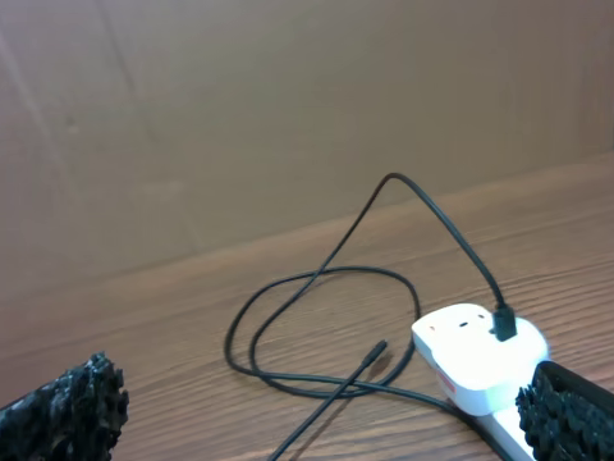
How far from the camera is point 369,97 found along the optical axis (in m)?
0.577

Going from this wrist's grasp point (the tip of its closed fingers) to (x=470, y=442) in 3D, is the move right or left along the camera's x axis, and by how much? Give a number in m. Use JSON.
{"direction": "right", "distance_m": 0.102}

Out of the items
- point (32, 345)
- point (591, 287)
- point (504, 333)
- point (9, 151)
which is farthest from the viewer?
point (9, 151)

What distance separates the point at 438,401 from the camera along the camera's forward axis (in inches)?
11.62

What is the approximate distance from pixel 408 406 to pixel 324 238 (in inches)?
12.46

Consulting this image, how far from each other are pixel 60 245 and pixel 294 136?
0.392 m

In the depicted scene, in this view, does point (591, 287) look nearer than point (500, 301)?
No

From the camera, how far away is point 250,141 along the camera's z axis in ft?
1.958

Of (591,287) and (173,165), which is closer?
(591,287)

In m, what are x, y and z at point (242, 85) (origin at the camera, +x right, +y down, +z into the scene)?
(-0.087, -0.197, 0.567)

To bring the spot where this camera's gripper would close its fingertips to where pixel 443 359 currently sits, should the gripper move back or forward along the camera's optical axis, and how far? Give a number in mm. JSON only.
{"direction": "forward", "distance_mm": 173}

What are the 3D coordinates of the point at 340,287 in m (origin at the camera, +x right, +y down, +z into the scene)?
(0.039, 0.064, 0.468)

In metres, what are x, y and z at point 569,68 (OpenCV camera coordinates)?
(0.376, -0.232, 0.567)

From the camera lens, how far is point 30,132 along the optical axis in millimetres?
583

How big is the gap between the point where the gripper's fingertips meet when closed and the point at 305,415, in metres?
0.251

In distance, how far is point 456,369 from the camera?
25.8 centimetres

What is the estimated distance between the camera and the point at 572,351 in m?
0.305

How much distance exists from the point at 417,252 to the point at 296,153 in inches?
9.17

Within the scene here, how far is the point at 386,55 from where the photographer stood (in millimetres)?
556

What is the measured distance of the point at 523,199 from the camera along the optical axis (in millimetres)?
546

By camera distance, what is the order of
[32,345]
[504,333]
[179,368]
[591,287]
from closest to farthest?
[504,333], [591,287], [179,368], [32,345]

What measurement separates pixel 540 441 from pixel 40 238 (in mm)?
715

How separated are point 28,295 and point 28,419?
73.1cm

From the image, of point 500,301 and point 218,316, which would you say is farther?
point 218,316

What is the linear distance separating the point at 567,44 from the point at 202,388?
2.079ft

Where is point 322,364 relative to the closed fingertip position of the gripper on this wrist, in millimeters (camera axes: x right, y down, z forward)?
(9, 84, 272)

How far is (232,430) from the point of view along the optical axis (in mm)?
328
